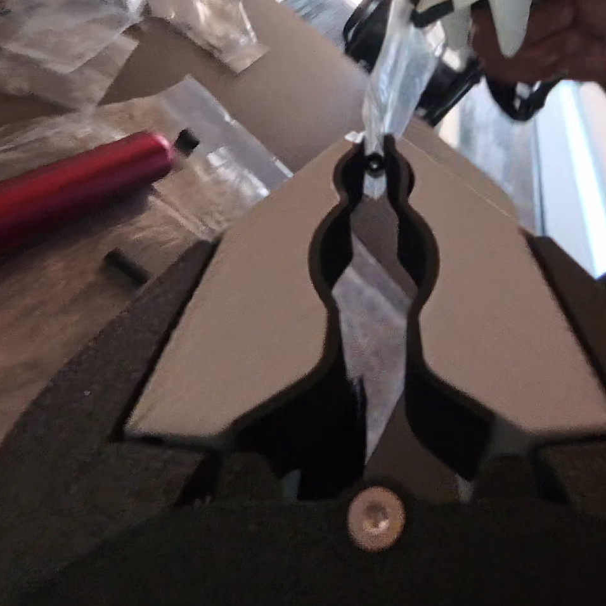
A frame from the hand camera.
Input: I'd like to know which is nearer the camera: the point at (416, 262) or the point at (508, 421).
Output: point at (508, 421)
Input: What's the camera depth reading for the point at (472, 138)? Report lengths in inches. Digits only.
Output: 123.5
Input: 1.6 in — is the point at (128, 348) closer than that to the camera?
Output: No.
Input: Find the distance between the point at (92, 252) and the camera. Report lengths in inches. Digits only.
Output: 7.4
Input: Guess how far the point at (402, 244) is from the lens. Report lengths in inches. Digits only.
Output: 4.4
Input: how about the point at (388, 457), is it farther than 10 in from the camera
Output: No.
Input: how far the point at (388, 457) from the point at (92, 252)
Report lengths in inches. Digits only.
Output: 5.1
